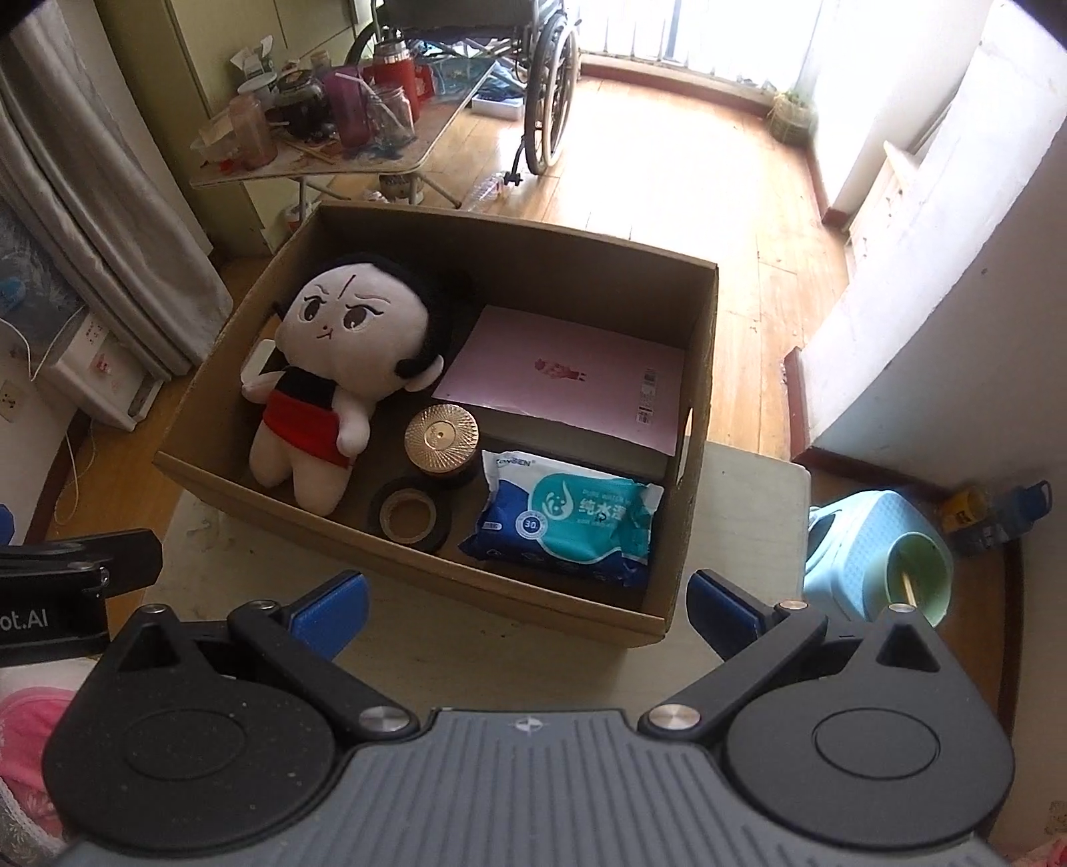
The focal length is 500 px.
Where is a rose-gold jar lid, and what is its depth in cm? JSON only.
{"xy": [442, 435], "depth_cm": 32.9}
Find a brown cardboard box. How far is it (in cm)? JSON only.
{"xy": [587, 278], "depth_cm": 34.5}
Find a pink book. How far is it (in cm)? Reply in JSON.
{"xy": [520, 362], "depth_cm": 36.3}
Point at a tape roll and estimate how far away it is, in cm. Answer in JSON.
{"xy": [409, 510], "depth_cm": 33.7}
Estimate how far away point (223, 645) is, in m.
0.076
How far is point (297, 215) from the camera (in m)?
1.201
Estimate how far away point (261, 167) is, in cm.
73.4
